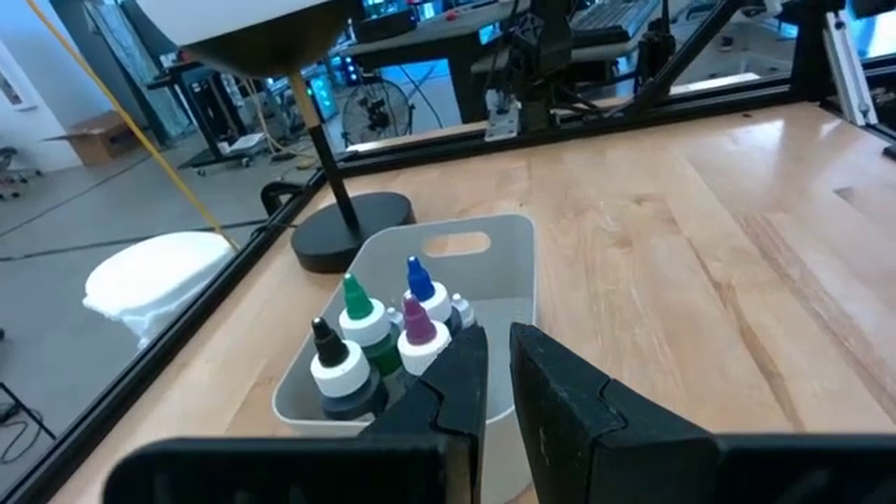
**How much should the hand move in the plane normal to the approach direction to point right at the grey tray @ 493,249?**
23 mm to the right, 67 mm down

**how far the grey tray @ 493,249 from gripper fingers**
Roughly 268 mm

